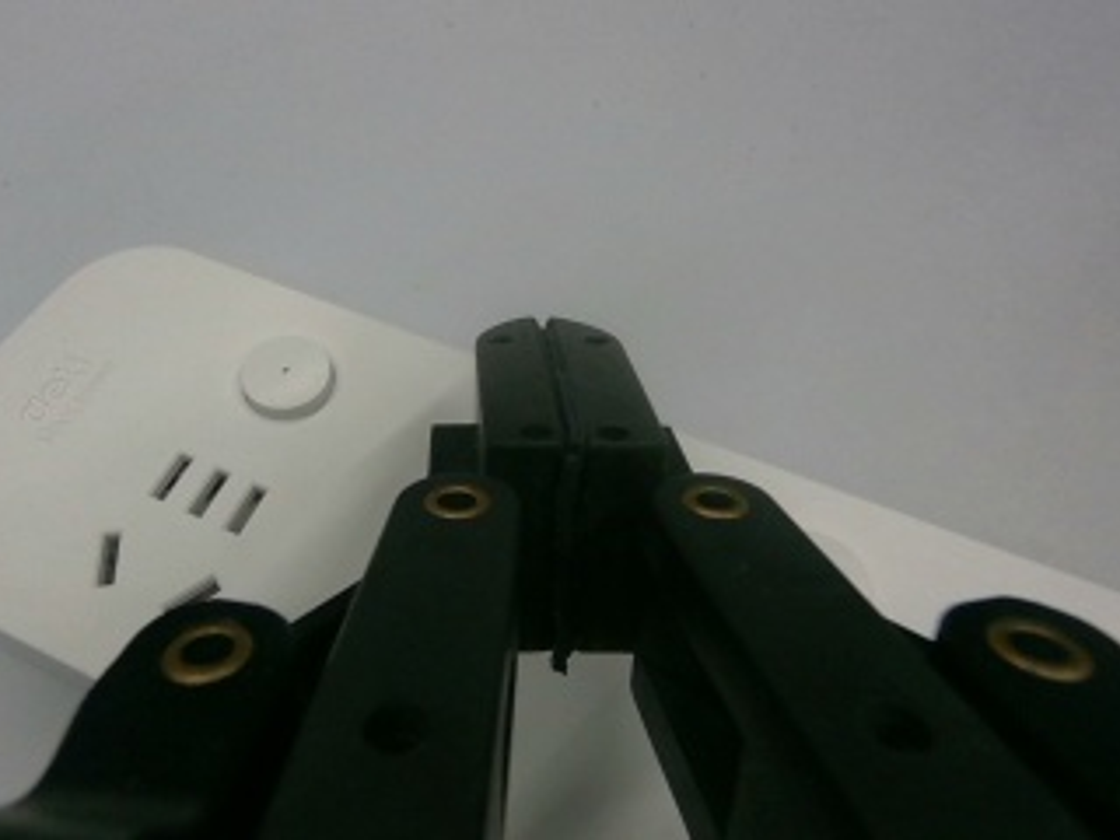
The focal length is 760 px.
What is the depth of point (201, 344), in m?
0.125
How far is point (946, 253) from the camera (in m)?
0.186
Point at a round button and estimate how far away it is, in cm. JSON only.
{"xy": [285, 376], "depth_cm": 12.0}
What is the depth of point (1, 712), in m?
0.123
